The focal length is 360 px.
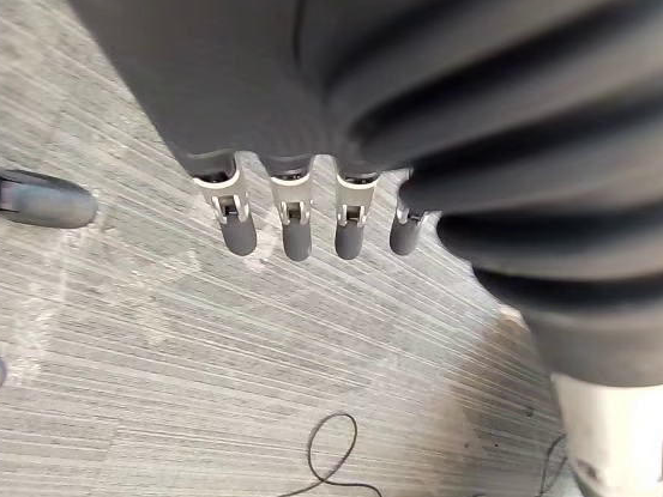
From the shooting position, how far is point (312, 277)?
765mm

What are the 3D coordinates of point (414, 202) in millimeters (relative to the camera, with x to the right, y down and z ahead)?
(17, -9, 74)

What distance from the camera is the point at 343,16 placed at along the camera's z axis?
46 mm

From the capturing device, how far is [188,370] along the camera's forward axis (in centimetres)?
67.3

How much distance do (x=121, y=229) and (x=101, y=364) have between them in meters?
0.222

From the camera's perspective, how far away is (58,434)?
0.592 m

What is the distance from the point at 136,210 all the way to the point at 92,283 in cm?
13.2

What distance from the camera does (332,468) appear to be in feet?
2.759

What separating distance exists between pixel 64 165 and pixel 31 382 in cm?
33.0

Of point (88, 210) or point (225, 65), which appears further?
point (88, 210)

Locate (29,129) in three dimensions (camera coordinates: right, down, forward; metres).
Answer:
(-0.430, -0.168, 0.562)

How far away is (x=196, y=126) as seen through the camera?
72mm

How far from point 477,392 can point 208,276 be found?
2.857ft

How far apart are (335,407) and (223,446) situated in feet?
0.812

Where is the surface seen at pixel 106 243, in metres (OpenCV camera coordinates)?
(-0.353, -0.006, 0.604)

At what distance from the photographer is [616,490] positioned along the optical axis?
15.4 cm

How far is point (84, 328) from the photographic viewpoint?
0.597 m

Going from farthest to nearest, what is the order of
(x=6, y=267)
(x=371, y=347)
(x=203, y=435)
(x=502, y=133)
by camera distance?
(x=371, y=347), (x=203, y=435), (x=6, y=267), (x=502, y=133)

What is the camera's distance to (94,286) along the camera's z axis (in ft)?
1.964

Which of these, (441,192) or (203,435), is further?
(203,435)

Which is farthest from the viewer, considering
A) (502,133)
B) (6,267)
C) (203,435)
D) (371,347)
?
(371,347)

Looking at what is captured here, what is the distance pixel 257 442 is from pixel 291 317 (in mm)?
268

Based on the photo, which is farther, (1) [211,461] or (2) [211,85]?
(1) [211,461]
